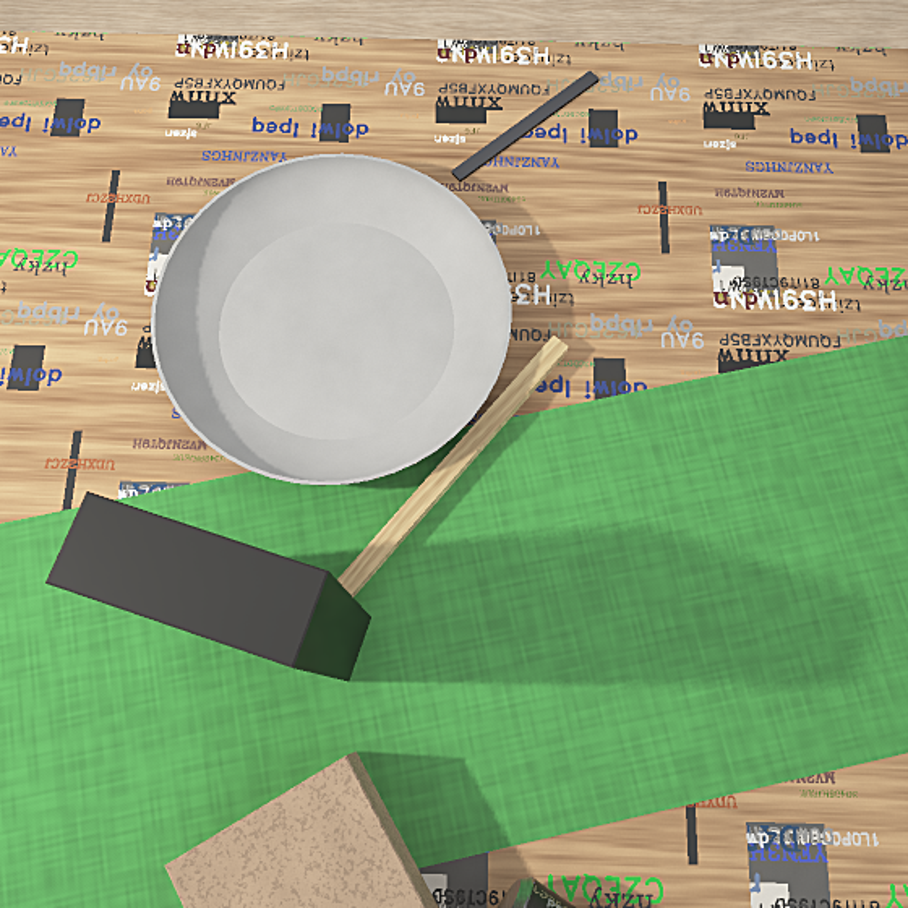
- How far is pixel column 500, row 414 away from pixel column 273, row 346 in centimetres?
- 14.2 centimetres
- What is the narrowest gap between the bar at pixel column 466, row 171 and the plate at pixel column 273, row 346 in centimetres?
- 3.2 centimetres
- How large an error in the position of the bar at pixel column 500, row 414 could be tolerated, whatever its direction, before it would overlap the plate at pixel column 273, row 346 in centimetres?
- 0.8 centimetres
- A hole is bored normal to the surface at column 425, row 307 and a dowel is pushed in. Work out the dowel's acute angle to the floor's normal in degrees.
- 0°
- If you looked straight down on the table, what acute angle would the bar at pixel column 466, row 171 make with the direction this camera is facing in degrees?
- 51°
